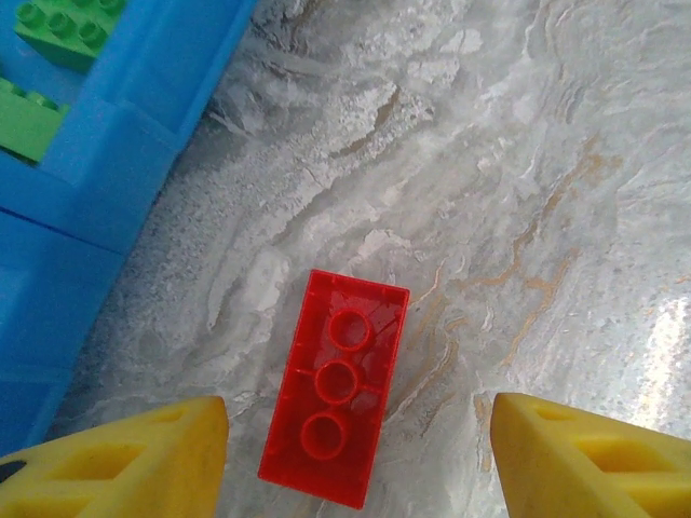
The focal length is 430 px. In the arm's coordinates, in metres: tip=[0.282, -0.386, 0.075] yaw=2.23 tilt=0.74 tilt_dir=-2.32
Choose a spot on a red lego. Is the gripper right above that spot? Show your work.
Red lego: at (325, 428)
Spot straight below the gripper: (373, 409)
Gap right in the picture ≈ -0.015 m
Gap up in the picture ≈ -0.006 m
Picture right, in the arm's axes = (cos(yaw), sin(yaw)) = (cos(2.23), sin(2.23)) = (-0.612, 0.790)
Picture up, in the arm's axes = (-sin(yaw), cos(yaw)) = (-0.790, -0.612)
Move = gap right × picture right + gap up × picture up = -0.015 × (-0.612, 0.790) + (-0.006) × (-0.790, -0.612) = (0.014, -0.008) m
Goal = tip + move = (0.282, -0.386) + (0.014, -0.008) = (0.296, -0.394) m
Length of the move = √(0.014² + (-0.008)²) = 0.016 m
Lined up (within 0.02 m)? 0.016 < 0.02, so yes
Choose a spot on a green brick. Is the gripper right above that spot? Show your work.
Green brick: at (68, 31)
Spot straight below the gripper: (373, 409)
Gap right in the picture ≈ -0.122 m
Gap up in the picture ≈ 0.144 m
Picture right, in the arm's axes = (cos(yaw), sin(yaw)) = (cos(2.23), sin(2.23)) = (-0.612, 0.790)
Picture up, in the arm's axes = (-sin(yaw), cos(yaw)) = (-0.790, -0.612)
Move = gap right × picture right + gap up × picture up = -0.122 × (-0.612, 0.790) + 0.144 × (-0.790, -0.612) = (-0.039, -0.185) m
Goal = tip + move = (0.282, -0.386) + (-0.039, -0.185) = (0.243, -0.571) m
Length of the move = √((-0.039)² + (-0.185)²) = 0.189 m
Lined up (within 0.02 m)? 0.189 ≥ 0.02, so no
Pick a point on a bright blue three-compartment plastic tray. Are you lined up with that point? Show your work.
Bright blue three-compartment plastic tray: at (72, 209)
Spot straight below the gripper: (373, 409)
Gap right in the picture ≈ -0.080 m
Gap up in the picture ≈ 0.053 m
Picture right, in the arm's axes = (cos(yaw), sin(yaw)) = (cos(2.23), sin(2.23)) = (-0.612, 0.790)
Picture up, in the arm's axes = (-sin(yaw), cos(yaw)) = (-0.790, -0.612)
Move = gap right × picture right + gap up × picture up = -0.080 × (-0.612, 0.790) + 0.053 × (-0.790, -0.612) = (0.007, -0.096) m
Goal = tip + move = (0.282, -0.386) + (0.007, -0.096) = (0.289, -0.482) m
Length of the move = √(0.007² + (-0.096)²) = 0.096 m
Lined up (within 0.02 m)? 0.096 ≥ 0.02, so no
